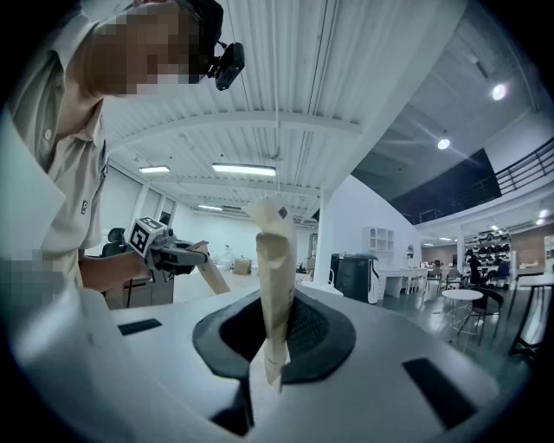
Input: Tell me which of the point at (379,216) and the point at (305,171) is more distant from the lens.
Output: The point at (379,216) is farther.
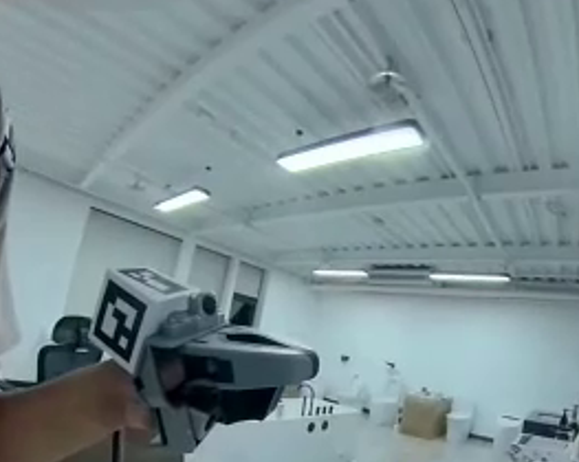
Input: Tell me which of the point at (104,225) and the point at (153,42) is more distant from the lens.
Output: The point at (104,225) is farther.
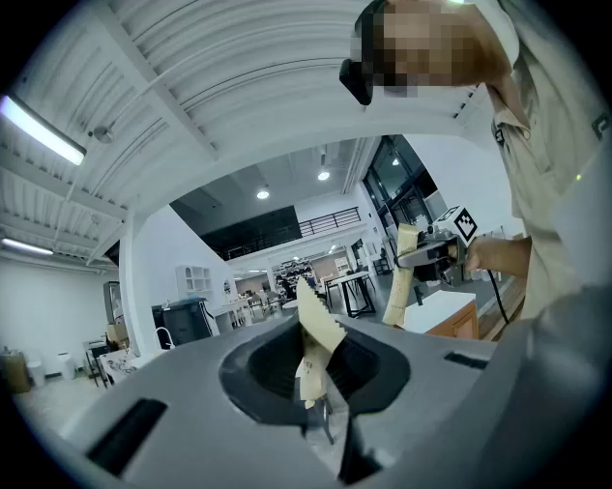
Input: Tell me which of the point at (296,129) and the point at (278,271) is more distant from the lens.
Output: The point at (278,271) is farther.
